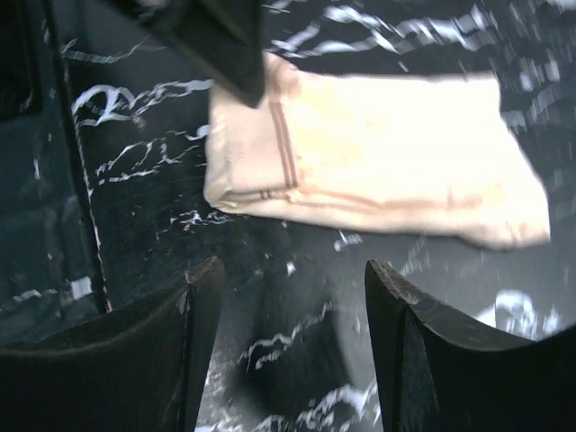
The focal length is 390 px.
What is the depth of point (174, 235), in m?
0.217
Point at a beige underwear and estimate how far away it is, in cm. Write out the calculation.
Position in the image: (380, 162)
Edge pixels: (209, 134), (529, 164)
Apparent size = sqrt((529 - 209)**2 + (164 - 134)**2) = 321 px
Physical size ~ 18.6 cm
Distance = focal length * physical size / apparent size = 390 * 18.6 / 321 = 22.6 cm
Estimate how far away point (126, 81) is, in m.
0.245
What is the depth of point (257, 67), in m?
0.205
